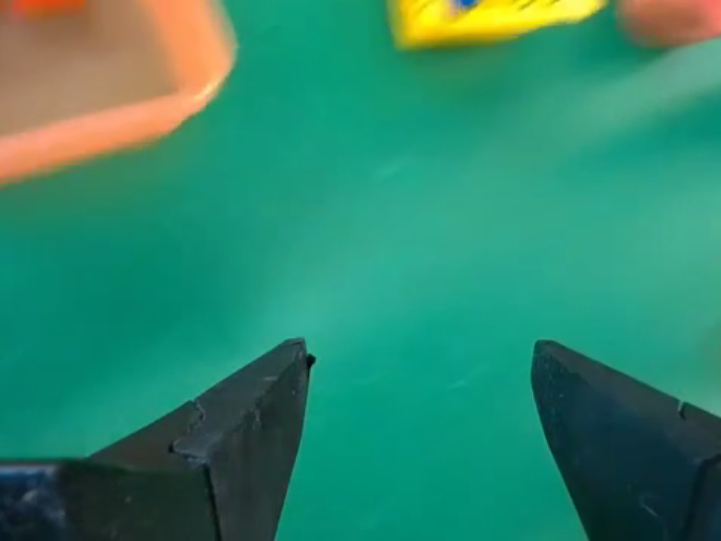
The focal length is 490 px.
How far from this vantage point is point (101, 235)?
0.241m

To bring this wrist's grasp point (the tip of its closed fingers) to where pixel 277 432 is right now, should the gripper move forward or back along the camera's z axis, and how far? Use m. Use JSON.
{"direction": "back", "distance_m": 0.026}

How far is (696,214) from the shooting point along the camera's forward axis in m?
0.422

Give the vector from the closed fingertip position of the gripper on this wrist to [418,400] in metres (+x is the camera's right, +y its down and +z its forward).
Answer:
(0.023, 0.062, 0.198)

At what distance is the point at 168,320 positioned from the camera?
0.252 m

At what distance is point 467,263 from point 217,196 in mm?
164

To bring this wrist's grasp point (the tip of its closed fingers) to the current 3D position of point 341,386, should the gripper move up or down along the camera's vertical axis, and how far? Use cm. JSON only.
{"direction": "down", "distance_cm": 4.9}

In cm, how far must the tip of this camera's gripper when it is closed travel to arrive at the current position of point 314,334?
17.8

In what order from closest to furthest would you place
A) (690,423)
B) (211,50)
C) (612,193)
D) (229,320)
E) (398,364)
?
(690,423) < (211,50) < (229,320) < (398,364) < (612,193)

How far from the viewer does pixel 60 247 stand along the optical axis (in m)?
0.234

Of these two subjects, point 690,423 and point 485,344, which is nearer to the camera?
point 690,423

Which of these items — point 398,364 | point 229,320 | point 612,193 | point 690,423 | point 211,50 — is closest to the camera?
point 690,423

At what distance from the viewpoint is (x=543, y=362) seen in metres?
0.099

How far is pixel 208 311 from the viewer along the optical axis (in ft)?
0.851

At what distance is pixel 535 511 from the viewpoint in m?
0.340

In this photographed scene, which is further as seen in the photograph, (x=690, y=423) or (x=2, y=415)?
(x=2, y=415)

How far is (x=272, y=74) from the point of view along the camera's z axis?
0.900 ft

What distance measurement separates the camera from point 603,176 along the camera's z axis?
14.83 inches

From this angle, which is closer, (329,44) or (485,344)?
(329,44)

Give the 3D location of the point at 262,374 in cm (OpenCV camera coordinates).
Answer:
(-1.7, 1.8, 8.5)

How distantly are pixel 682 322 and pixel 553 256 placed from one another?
0.519ft

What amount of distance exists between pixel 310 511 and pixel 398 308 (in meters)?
0.128

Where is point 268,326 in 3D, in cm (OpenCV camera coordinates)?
(-5.1, 3.1, 27.1)

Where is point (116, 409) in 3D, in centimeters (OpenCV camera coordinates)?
(-12.0, 6.9, 24.2)

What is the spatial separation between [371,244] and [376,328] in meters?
0.051

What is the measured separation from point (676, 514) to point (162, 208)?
246mm

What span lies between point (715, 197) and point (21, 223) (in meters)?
0.526
